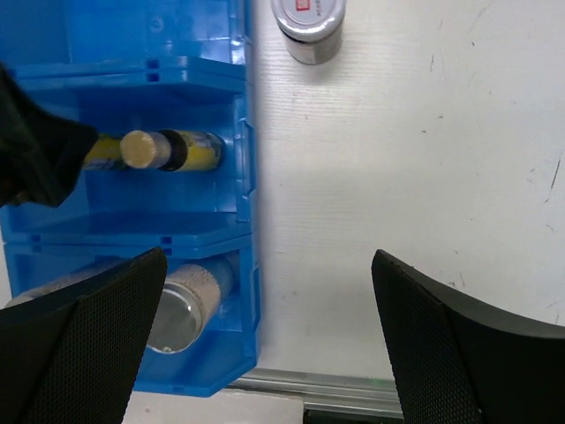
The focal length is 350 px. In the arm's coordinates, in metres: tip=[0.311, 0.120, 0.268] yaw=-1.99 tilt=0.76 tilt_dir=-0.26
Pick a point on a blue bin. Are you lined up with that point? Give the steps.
Blue bin: pixel (120, 66)
Spot straight below the gripper: (310, 200)
Gap right in the picture ≈ -0.154 m
Gap up in the picture ≈ 0.121 m
Picture right, in the arm's axes = (cos(yaw), sin(yaw)) = (cos(-1.99), sin(-1.99)) = (-0.407, -0.913)
Picture up, in the arm's axes = (-sin(yaw), cos(yaw)) = (0.913, -0.407)
Move = gap right · picture right + gap up · picture up = -0.154 · (-0.407, -0.913) + 0.121 · (0.913, -0.407) = (0.173, 0.091) m
Target = tip + move = (0.311, 0.120) + (0.173, 0.091) = (0.484, 0.211) m
Length of the move = √(0.173² + 0.091²) = 0.195 m
Lined up (within 0.02 m)? 0.195 ≥ 0.02, so no
